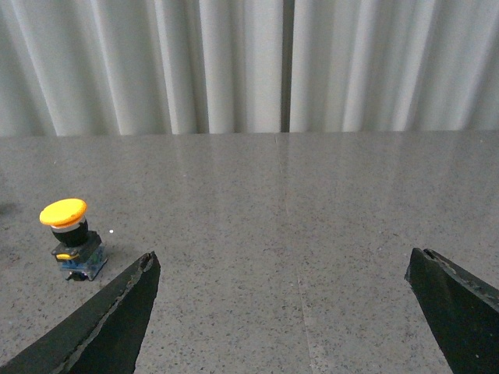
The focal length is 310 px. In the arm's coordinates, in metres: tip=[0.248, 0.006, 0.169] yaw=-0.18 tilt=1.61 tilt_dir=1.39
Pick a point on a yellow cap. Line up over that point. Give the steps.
Yellow cap: at (63, 213)
Where the gripper would land: below the image
Offset right in the image ≈ -0.181 m
Offset up in the image ≈ 0.158 m
Image right, in the arm's axes = (cos(yaw), sin(yaw)) = (cos(-0.18), sin(-0.18)) = (0.984, -0.179)
Image up, in the arm's axes = (-sin(yaw), cos(yaw)) = (0.179, 0.984)
Move = offset right × image right + offset up × image up = -0.181 × (0.984, -0.179) + 0.158 × (0.179, 0.984) = (-0.150, 0.188) m
Target = tip + move = (0.248, 0.006) + (-0.150, 0.188) = (0.098, 0.194) m
Length of the move = √((-0.150)² + 0.188²) = 0.241 m
Already lined up (within 0.02 m)? 0.241 ≥ 0.02, so no
